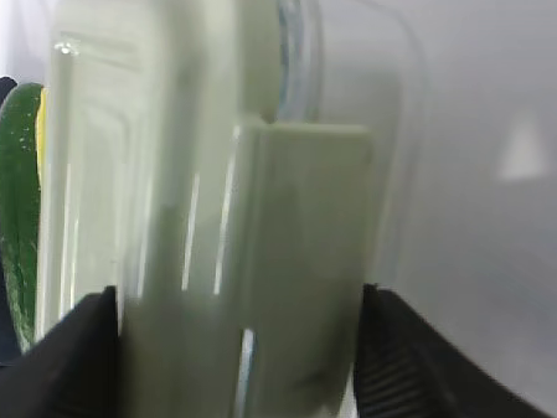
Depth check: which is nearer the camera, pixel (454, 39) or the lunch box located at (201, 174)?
The lunch box located at (201, 174).

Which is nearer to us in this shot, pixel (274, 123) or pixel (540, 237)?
Pixel (274, 123).

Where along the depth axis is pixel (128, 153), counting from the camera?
~11.0 centimetres.

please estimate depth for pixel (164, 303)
~9.8 centimetres.

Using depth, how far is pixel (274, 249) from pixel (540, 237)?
~4.9 centimetres.

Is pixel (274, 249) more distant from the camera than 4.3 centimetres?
Yes.

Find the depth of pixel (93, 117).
~12.8 centimetres.

